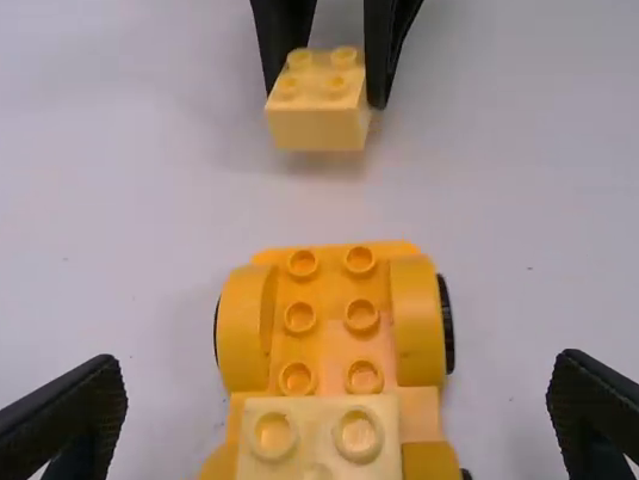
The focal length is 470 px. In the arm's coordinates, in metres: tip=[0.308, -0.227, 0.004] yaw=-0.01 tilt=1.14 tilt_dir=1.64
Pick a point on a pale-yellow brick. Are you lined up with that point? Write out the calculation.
Pale-yellow brick: at (317, 455)
Spot straight below the gripper: (341, 385)
Error right in the image ≈ -0.005 m
Error up in the image ≈ -0.014 m
Image right, in the arm's axes = (cos(yaw), sin(yaw)) = (cos(-0.01), sin(-0.01)) = (1.000, -0.010)
Image up, in the arm's axes = (-sin(yaw), cos(yaw)) = (0.010, 1.000)
Move = error right × image right + error up × image up = -0.005 × (1.000, -0.010) + (-0.014) × (0.010, 1.000) = (-0.005, -0.014) m
Target = tip + move = (0.308, -0.227) + (-0.005, -0.014) = (0.303, -0.241) m
Distance to move = √((-0.005)² + (-0.014)²) = 0.015 m
Lined up (within 0.02 m)? 0.015 < 0.02, so yes
